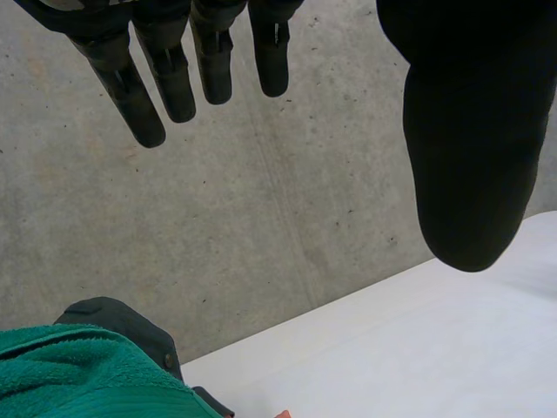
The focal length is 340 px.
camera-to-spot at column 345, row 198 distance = 72.8cm
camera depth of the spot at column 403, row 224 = 76.2cm
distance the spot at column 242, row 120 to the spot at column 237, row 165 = 9.0cm
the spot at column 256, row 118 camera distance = 68.0cm
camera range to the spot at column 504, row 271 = 59.4cm
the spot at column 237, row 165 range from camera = 67.1cm
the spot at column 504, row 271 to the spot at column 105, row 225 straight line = 71.3cm
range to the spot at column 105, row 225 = 61.5cm
